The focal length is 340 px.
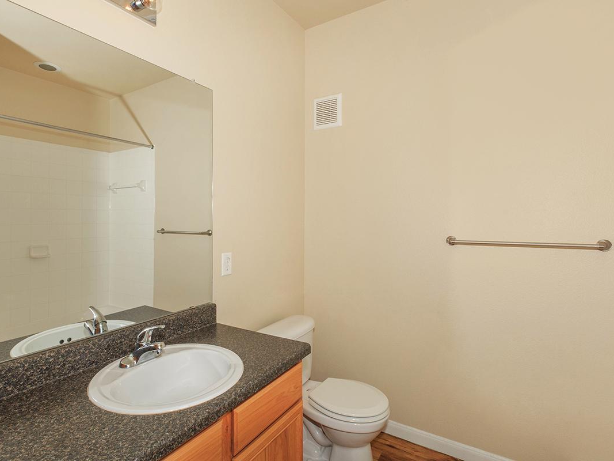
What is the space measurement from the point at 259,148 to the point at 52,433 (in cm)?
150

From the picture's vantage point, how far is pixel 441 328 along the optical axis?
1.90 metres

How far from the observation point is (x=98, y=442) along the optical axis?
0.71 metres

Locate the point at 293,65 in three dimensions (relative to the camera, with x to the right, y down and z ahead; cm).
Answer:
(-9, -105, 219)

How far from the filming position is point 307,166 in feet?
7.62

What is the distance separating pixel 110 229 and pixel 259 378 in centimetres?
75

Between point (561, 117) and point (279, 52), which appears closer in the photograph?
point (561, 117)

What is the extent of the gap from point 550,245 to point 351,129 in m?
1.21

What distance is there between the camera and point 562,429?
1.64 m

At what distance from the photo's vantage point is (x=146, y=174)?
135 centimetres

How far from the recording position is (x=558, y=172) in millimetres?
1622

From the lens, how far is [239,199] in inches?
69.4

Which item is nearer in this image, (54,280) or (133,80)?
(54,280)

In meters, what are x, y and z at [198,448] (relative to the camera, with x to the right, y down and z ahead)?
(-0.27, 0.54, 0.84)

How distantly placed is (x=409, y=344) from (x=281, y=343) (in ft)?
3.28

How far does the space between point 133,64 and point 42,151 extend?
480 millimetres

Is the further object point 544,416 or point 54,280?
point 544,416

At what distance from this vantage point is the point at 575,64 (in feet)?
5.20

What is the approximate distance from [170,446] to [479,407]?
5.46ft

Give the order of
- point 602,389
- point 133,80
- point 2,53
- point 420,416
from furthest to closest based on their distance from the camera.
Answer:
point 420,416, point 602,389, point 133,80, point 2,53

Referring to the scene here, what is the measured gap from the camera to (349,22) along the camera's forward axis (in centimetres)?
214

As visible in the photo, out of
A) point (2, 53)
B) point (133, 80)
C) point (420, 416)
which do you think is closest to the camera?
point (2, 53)

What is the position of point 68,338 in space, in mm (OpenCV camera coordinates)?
(-767, 347, 1077)
